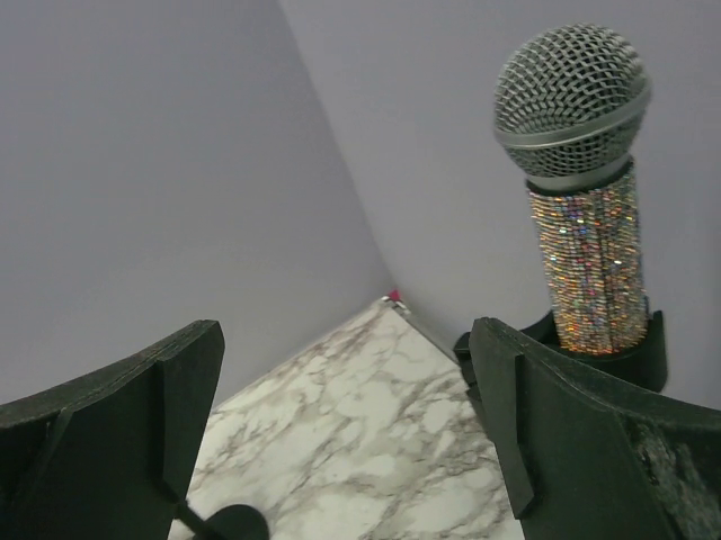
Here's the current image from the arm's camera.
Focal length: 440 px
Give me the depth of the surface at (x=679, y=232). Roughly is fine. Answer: 28 centimeters
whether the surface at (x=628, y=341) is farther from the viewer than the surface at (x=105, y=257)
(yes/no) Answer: no
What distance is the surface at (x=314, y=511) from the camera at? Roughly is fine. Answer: 54 centimeters
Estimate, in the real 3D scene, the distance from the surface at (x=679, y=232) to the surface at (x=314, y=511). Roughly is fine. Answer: 49 centimeters
